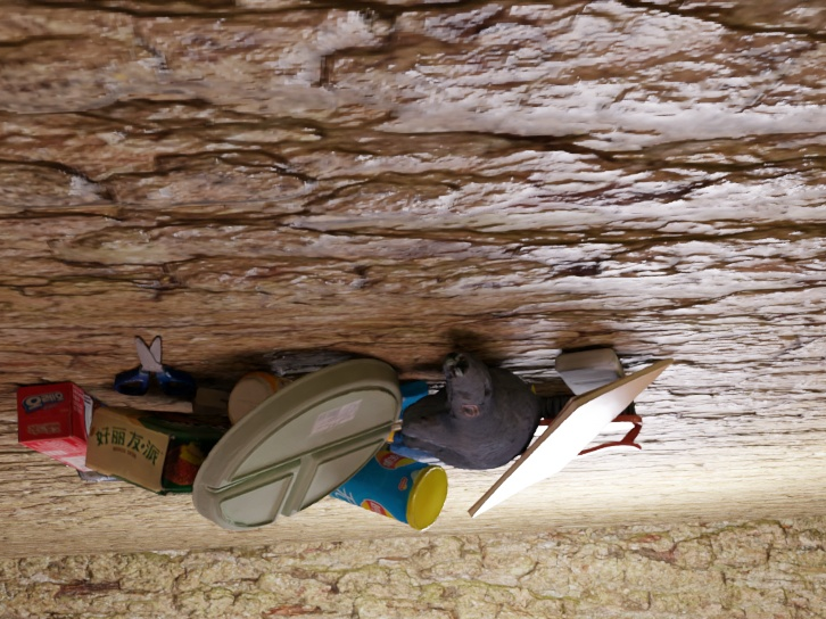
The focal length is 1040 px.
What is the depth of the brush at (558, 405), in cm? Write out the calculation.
Edge pixels: (538, 420), (640, 432)
Physical size across the line of sight ≈ 11.5 cm
Size in pixels = sqrt((640 - 538)^2 + (432 - 420)^2) = 103 px
Distance = focal length * physical size / size in pixels = 1040 * 11.5 / 103 = 116.1 cm
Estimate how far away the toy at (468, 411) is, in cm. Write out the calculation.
Edge pixels: (406, 408), (524, 450)
Physical size across the line of sight ≈ 12.4 cm
Size in pixels = sqrt((524 - 406)^2 + (450 - 408)^2) = 125 px
Distance = focal length * physical size / size in pixels = 1040 * 12.4 / 125 = 103.2 cm
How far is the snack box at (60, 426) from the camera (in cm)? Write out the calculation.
Edge pixels: (67, 381), (67, 465)
Physical size across the line of sight ≈ 8.6 cm
Size in pixels = 465 - 381 = 84 px
Distance = focal length * physical size / size in pixels = 1040 * 8.6 / 84 = 106.5 cm
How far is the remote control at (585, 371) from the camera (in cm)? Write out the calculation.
Edge pixels: (560, 377), (618, 356)
Physical size across the line of sight ≈ 5.9 cm
Size in pixels = sqrt((618 - 560)^2 + (377 - 356)^2) = 62 px
Distance = focal length * physical size / size in pixels = 1040 * 5.9 / 62 = 99.0 cm
